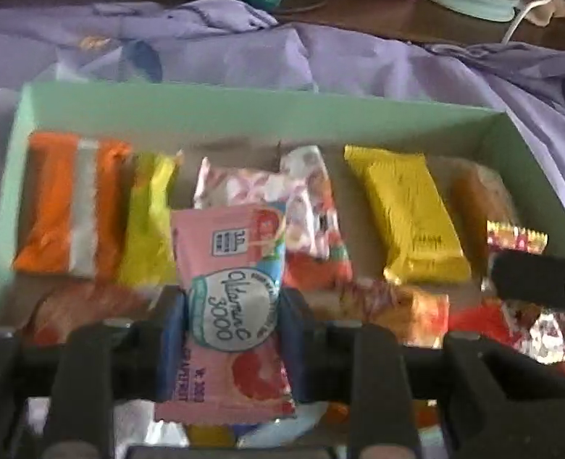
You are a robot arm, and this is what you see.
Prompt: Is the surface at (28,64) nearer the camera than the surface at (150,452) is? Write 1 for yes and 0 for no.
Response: 0

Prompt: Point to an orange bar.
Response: (61,212)

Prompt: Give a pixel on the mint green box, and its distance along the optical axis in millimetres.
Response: (265,108), 365 mm

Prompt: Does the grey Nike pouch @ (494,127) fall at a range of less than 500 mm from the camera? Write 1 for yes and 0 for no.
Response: No grey Nike pouch in view

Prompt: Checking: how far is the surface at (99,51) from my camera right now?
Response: 419 mm

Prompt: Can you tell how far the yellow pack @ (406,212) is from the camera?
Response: 366 mm

